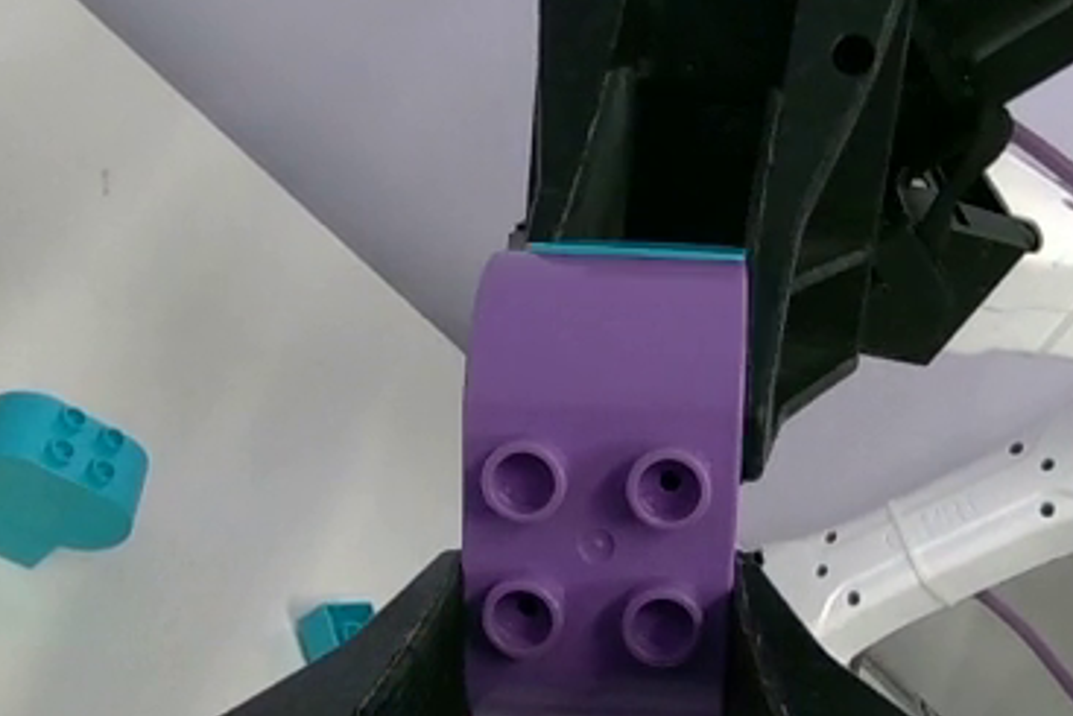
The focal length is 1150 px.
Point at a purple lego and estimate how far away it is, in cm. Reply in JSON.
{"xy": [606, 360], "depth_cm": 12.9}
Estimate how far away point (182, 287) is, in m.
0.600
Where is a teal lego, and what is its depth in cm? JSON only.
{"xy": [48, 480], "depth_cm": 40.8}
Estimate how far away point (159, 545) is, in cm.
49.9
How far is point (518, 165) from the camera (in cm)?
74.8
